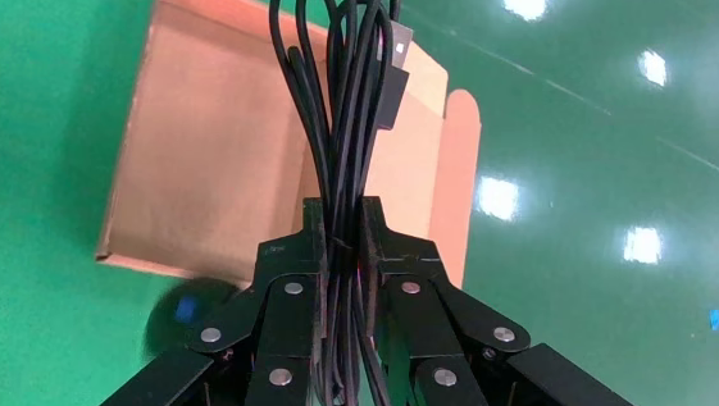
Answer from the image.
depth of the box at column 212, row 158 (mm) = 443
camera depth of the spot at column 126, row 340 (mm) = 395
more remote of the spot at column 381, row 251 and the spot at column 441, row 113 = spot at column 441, row 113
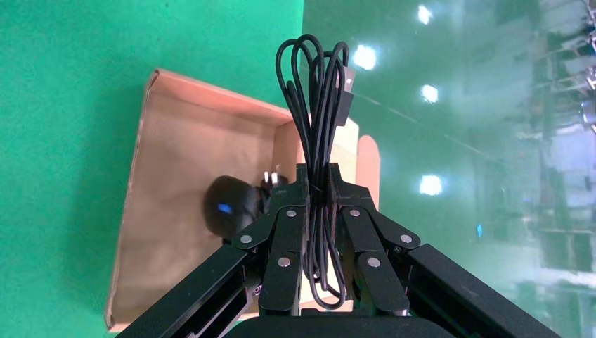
depth of the black mouse at column 228, row 206 (mm) = 325
camera depth of the spot at column 263, row 224 (mm) = 110
more remote of the spot at column 50, row 310 and the spot at column 180, row 265 = spot at column 180, row 265
